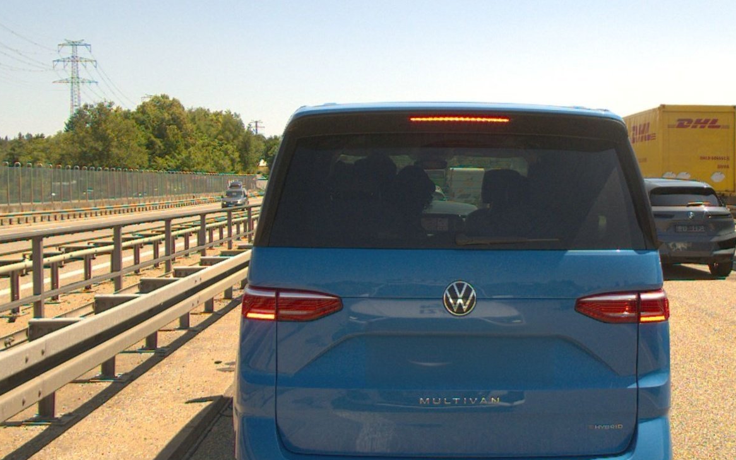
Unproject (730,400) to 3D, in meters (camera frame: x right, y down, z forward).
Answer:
(2.66, 1.20, 7.39)

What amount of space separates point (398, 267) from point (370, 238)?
155 mm

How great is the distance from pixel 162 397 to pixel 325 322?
340 centimetres

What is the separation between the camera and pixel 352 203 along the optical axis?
4224 mm

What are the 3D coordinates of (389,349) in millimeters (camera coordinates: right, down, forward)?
(84, 455, 4078)

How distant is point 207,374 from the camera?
26.5 feet

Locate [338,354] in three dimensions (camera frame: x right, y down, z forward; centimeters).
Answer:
(-11, 47, 411)

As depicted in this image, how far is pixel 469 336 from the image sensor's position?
4.06 meters

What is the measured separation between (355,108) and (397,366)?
1.00m

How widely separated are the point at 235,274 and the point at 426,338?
7.19 metres

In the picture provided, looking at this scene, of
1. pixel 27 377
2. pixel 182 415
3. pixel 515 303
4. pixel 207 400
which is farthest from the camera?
pixel 207 400

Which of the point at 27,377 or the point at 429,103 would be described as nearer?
the point at 429,103

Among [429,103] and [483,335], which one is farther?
[429,103]

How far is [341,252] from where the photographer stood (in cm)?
406

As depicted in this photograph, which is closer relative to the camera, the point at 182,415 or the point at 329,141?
the point at 329,141

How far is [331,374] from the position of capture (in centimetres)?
406

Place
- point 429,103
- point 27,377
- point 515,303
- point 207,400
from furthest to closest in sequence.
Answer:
point 207,400, point 27,377, point 429,103, point 515,303

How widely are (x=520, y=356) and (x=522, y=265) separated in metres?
0.34

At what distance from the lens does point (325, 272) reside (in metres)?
4.06

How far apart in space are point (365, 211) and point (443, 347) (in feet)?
2.01

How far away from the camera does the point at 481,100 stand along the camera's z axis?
440 cm

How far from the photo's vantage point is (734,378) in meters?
8.22

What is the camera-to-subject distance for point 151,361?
8.55 meters
